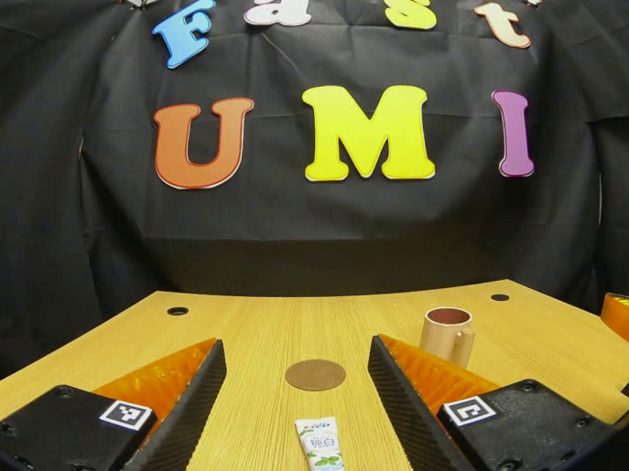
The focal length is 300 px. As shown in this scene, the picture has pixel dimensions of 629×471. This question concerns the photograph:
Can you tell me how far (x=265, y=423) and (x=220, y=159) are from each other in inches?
26.49

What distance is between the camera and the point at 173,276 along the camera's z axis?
75.3cm

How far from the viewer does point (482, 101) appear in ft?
2.20

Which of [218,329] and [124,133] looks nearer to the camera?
[218,329]

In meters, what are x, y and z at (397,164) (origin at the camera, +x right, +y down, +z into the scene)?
(0.216, -0.206, 0.711)

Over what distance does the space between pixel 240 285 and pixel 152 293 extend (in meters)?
0.28

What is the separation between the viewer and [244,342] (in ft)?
1.63

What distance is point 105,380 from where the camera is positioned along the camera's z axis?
1.002ft

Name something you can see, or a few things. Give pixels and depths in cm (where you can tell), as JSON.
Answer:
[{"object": "beige cup", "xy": [447, 336], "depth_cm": 36.4}, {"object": "wooden desk", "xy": [266, 335], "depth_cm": 53.2}, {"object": "white toothpaste tube", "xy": [323, 460]}, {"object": "round brown coaster", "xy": [315, 374], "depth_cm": 39.8}]

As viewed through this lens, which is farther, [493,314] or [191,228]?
[191,228]

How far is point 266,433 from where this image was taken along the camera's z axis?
261mm

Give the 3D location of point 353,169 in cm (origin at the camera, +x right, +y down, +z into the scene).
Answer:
(10.2, -18.9, 72.2)

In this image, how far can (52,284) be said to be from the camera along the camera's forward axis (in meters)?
0.50

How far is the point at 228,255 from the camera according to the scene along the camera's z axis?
73.6 centimetres

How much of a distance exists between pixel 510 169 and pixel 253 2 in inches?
40.44

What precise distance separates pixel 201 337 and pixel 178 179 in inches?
18.27

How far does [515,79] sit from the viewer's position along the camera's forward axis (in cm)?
61.8
